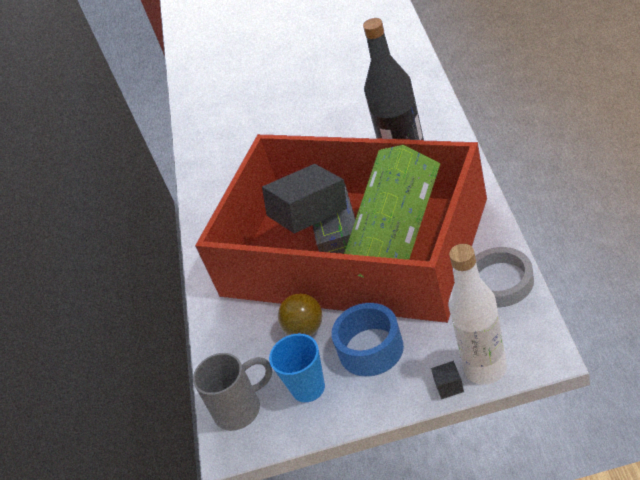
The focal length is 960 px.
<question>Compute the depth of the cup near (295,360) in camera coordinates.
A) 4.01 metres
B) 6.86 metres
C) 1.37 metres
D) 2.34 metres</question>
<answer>C</answer>
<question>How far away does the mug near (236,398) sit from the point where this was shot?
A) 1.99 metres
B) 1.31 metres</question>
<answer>B</answer>
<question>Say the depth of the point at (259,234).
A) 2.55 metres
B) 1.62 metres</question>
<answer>B</answer>
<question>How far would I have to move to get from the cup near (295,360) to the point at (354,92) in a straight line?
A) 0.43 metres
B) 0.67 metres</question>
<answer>B</answer>
